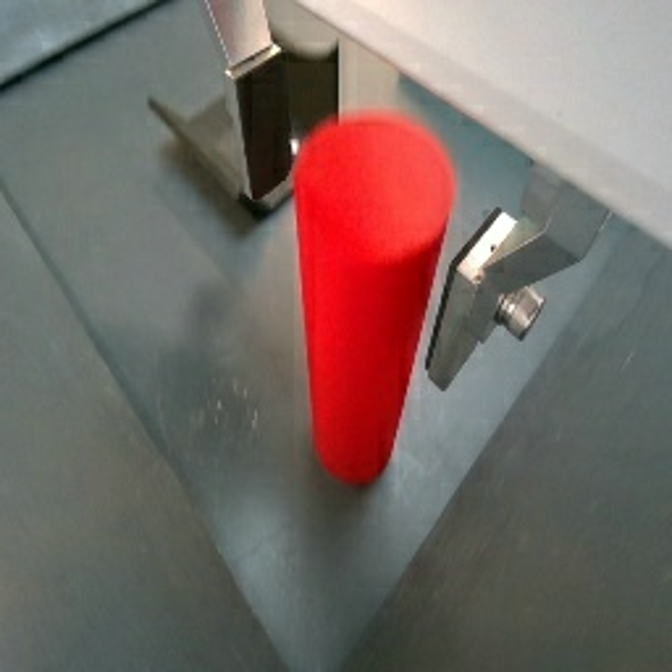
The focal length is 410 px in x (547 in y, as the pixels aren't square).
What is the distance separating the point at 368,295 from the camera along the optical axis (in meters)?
0.125

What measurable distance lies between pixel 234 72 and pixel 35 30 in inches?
16.77

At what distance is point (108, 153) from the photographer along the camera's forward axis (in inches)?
14.41

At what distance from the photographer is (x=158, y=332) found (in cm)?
28.6

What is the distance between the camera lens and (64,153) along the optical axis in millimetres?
368

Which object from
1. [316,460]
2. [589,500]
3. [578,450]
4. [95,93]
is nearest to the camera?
[589,500]

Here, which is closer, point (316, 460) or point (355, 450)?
point (355, 450)

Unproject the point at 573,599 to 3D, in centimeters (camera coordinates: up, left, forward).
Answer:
(-7.4, -9.2, 15.2)

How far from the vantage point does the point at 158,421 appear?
0.847 ft

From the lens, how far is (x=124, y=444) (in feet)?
0.745

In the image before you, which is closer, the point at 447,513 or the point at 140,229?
the point at 447,513

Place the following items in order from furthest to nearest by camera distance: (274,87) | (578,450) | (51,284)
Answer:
(51,284)
(578,450)
(274,87)

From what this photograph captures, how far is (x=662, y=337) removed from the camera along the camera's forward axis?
0.703ft

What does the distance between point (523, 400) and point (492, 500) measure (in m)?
0.061

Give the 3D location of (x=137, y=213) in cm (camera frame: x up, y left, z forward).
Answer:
(7.5, 15.6, 33.4)

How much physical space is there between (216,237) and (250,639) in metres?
0.216

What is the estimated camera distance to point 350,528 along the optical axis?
0.754ft

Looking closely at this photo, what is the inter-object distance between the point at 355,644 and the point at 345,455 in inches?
2.80

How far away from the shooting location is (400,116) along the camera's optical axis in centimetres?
38.0

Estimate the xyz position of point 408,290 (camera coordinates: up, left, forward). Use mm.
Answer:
(11, -25, 127)

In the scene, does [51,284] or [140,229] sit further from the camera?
[140,229]

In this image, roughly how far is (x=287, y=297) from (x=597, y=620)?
0.219m

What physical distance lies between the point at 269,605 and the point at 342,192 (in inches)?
6.70
